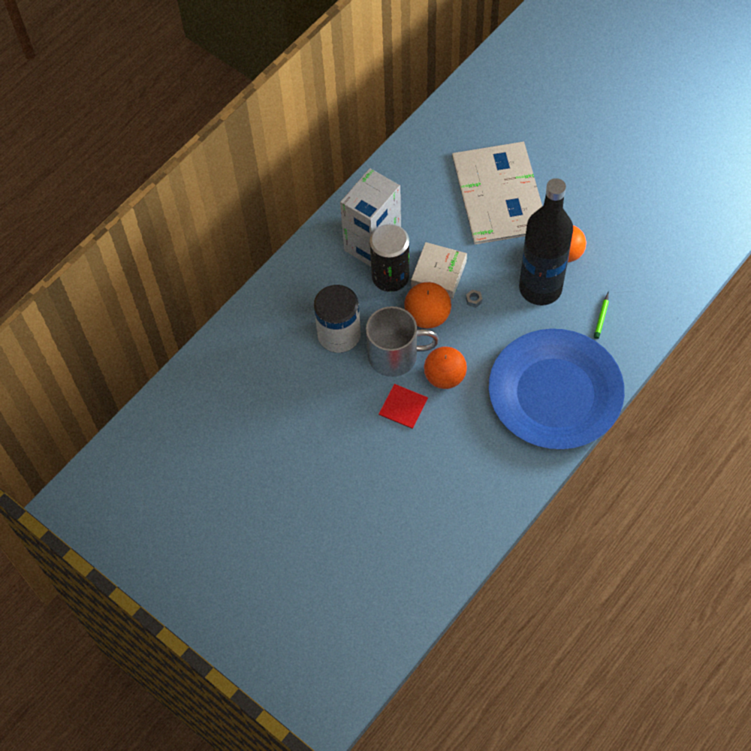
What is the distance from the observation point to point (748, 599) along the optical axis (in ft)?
9.575

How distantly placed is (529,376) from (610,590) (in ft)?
2.691

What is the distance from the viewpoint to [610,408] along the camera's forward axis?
2257 millimetres

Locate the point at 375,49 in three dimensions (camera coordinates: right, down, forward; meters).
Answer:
(0.001, -0.644, 2.702)

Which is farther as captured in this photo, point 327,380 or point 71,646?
point 71,646

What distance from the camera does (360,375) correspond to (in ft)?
7.599

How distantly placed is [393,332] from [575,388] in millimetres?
322

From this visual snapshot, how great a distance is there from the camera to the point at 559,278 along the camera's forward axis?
2.309m

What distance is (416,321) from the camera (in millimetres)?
2315

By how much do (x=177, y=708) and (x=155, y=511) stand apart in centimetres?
62.9

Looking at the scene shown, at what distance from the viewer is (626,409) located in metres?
3.133

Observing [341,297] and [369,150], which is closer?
[341,297]

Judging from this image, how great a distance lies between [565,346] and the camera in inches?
91.24

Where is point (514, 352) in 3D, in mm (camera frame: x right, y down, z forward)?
(234, -39, 2309)

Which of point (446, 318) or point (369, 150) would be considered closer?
point (446, 318)

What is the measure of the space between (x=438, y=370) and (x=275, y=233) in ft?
2.302

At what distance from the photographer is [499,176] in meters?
2.486
